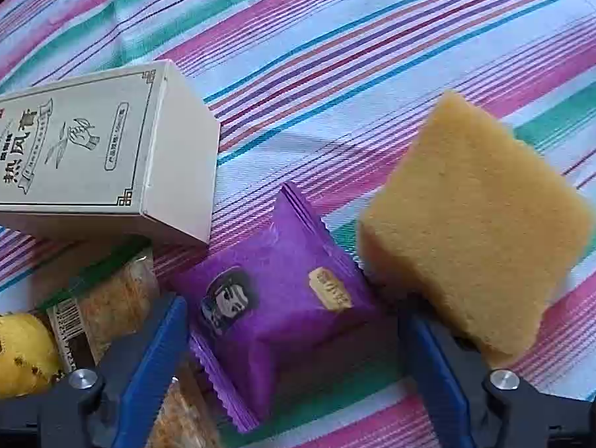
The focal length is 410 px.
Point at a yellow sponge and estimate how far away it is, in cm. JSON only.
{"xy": [474, 224], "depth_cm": 10.0}
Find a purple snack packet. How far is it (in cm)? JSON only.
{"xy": [282, 296], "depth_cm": 10.8}
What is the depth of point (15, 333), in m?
0.109
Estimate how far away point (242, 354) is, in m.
0.105
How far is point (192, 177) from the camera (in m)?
0.135
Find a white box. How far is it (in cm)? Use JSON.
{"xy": [90, 151], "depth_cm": 11.5}
